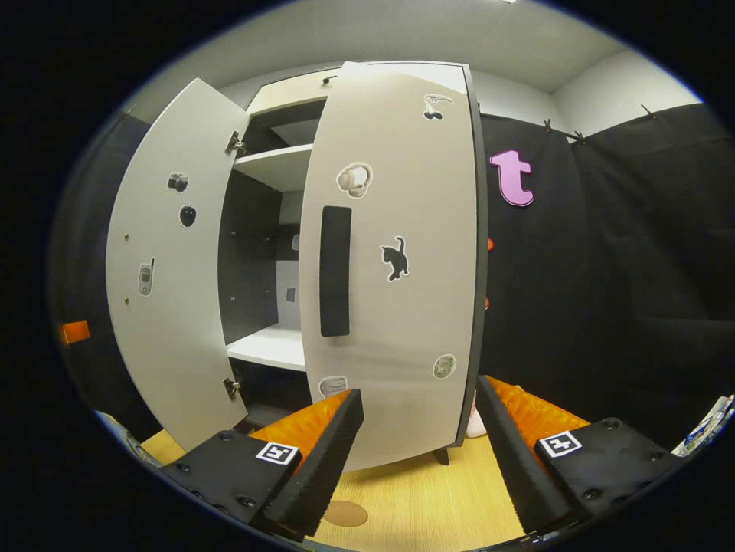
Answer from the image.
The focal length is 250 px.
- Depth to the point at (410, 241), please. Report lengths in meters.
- Roughly 0.347 m.
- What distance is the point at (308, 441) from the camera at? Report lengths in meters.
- Approximately 0.080 m.
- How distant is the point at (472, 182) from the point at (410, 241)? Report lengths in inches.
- Looks like 6.2 in.
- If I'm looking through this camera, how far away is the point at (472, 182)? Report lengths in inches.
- 13.5 in from the camera.
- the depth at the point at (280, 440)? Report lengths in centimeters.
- Depth: 7.8 cm.
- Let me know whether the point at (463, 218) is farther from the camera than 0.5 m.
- No.
